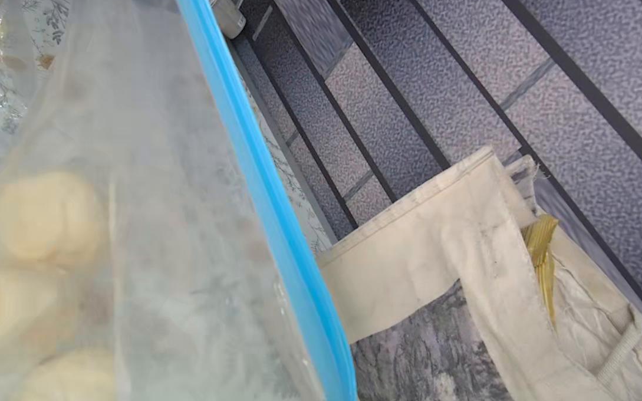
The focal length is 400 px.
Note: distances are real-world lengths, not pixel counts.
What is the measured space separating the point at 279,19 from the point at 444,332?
1.956 feet

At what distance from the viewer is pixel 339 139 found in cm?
65.2

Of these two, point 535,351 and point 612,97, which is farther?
point 612,97

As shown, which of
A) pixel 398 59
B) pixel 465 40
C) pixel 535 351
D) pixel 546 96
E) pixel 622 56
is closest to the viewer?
pixel 535 351

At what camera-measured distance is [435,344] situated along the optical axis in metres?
0.318

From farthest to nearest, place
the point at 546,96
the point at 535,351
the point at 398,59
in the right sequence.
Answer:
1. the point at 398,59
2. the point at 546,96
3. the point at 535,351

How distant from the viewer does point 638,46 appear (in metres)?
0.384

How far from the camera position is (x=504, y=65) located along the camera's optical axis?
472mm

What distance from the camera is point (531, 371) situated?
0.248 metres

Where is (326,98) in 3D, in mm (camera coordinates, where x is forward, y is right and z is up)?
(661, 12, 158)

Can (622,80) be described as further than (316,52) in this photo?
No

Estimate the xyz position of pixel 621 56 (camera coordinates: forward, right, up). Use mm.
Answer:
(394, 314, 140)

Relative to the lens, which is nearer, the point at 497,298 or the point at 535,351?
the point at 535,351

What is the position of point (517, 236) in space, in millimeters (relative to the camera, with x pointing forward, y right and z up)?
(280, 143, -24)

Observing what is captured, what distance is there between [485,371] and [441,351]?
0.042m

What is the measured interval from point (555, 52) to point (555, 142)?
0.311 feet

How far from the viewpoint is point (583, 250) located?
1.404 ft

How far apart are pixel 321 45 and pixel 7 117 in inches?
16.85

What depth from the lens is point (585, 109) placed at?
421mm

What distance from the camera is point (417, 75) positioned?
1.801 feet

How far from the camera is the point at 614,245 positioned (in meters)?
0.412

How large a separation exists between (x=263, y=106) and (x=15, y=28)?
14.33 inches

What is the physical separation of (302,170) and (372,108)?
0.576 feet
